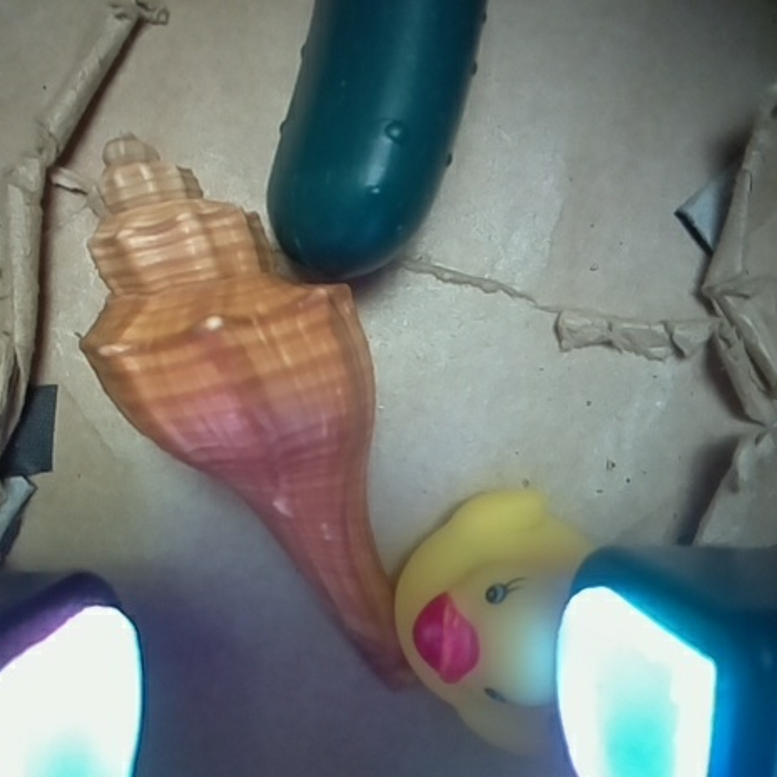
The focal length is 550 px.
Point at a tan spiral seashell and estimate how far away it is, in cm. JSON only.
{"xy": [239, 366], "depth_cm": 6.1}
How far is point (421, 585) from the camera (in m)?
0.077
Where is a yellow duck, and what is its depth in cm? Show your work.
Position in the image: (480, 597)
Endpoints: (459, 713), (511, 490)
Apparent span = √((511 - 459)² + (713 - 490)²) = 229 px
True span ≈ 3.2 cm
Distance = focal length × true span / apparent span = 550 × 3.2 / 229 = 7.7 cm
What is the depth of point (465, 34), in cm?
7.0
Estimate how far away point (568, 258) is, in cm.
8.5
